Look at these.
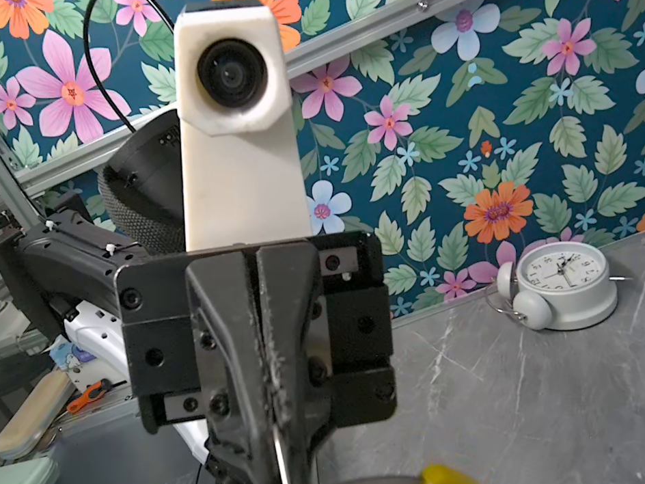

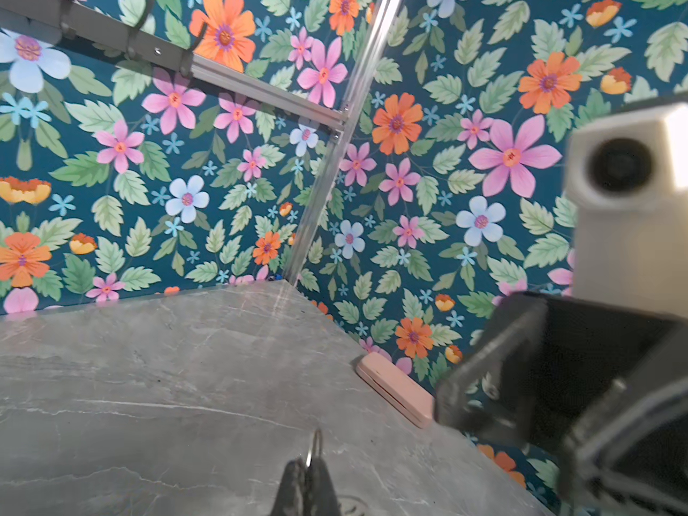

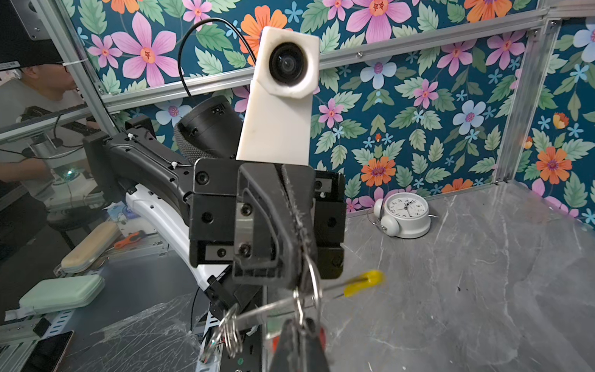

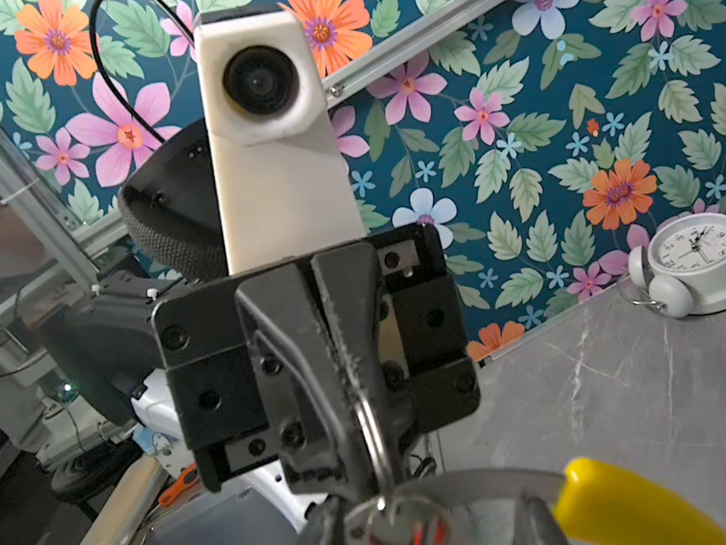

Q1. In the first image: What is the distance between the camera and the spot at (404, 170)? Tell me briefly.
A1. 70 cm, roughly.

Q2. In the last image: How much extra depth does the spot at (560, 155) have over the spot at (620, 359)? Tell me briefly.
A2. I'd say 10 cm.

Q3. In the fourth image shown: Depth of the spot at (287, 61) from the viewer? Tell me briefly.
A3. Roughly 17 cm.

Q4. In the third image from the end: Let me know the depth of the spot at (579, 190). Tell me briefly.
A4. That's 16 cm.

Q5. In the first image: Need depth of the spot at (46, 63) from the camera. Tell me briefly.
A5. About 59 cm.

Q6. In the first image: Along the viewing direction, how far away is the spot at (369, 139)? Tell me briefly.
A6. Somewhere near 68 cm.

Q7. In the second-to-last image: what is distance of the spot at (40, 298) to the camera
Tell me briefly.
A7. Approximately 60 cm.

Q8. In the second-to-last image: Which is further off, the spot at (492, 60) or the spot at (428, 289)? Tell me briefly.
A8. That would be the spot at (492, 60).

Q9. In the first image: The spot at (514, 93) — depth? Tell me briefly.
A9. About 67 cm.

